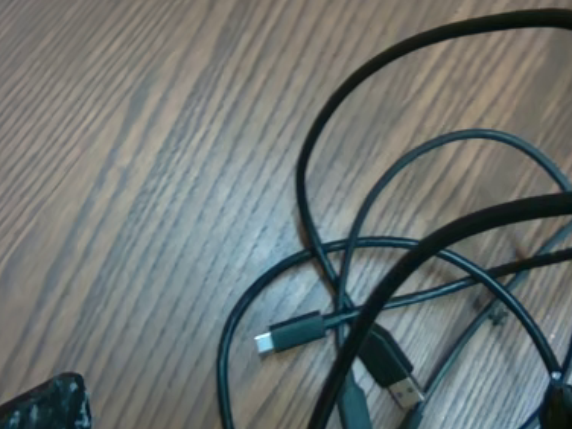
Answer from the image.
Is the point at (464, 420) less than 50 centimeters away from where the picture was taken? (Y/N)

Y

Could you tell me how far apart the point at (295, 343) and the point at (50, 64) really are?

18.5 centimeters

From the camera, how far is the point at (50, 64)?

25.9 centimeters

Is the distance from the camera to the point at (295, 343) smaller than the distance from the camera to the point at (60, 67)? (Y/N)

Y

